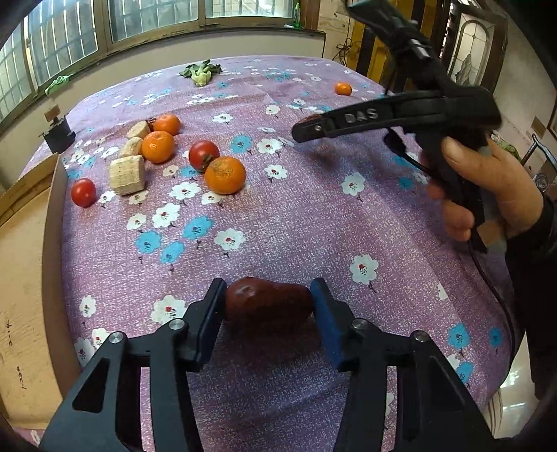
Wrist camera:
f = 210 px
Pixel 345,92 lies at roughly 33 cm from the camera.
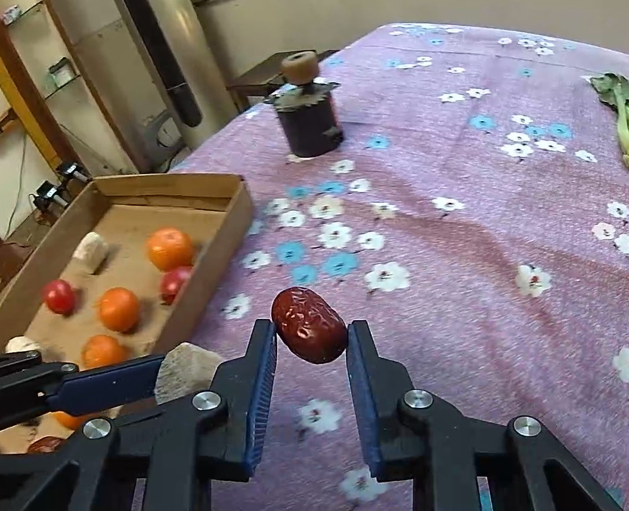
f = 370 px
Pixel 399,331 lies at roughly 20 cm from the camera.
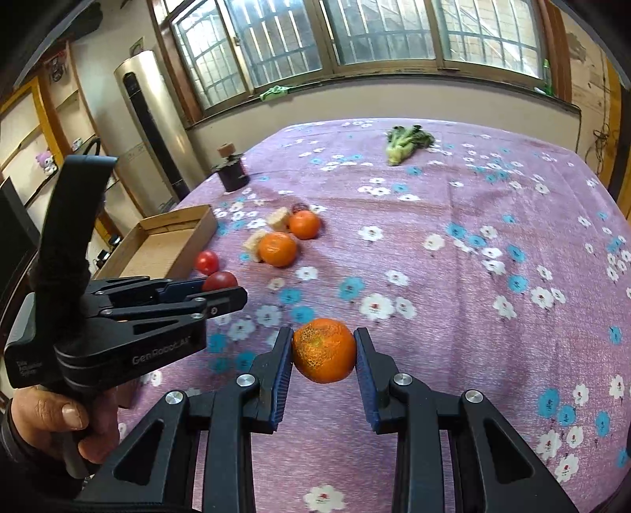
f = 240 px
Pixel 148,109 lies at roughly 116 cm from the camera.
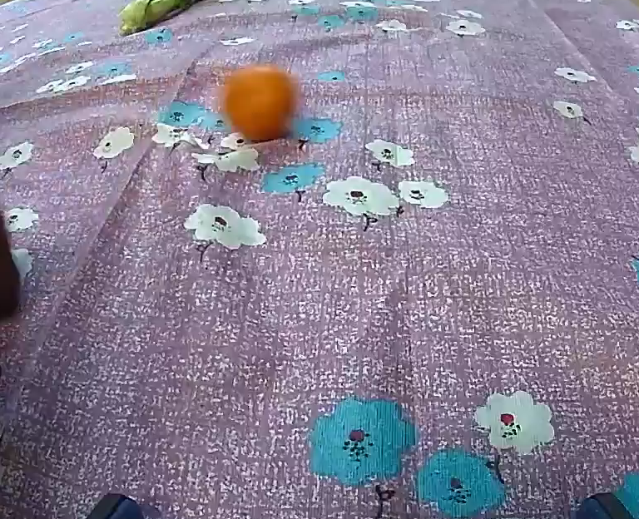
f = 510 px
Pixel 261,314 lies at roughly 15 cm from the camera.
